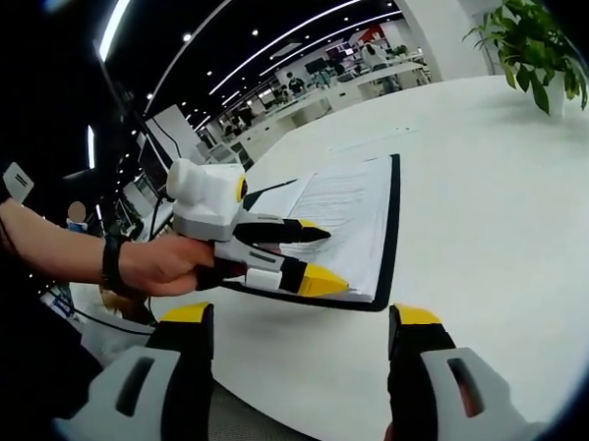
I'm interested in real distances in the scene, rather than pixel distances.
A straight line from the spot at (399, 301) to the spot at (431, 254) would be 63 millimeters long.
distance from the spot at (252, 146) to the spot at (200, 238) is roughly 2997 millimeters
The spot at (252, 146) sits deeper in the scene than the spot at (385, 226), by 2662 millimeters.
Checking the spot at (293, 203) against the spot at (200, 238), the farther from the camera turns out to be the spot at (293, 203).
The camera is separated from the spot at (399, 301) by 176 millimeters.
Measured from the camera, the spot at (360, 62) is 3649 millimeters away.
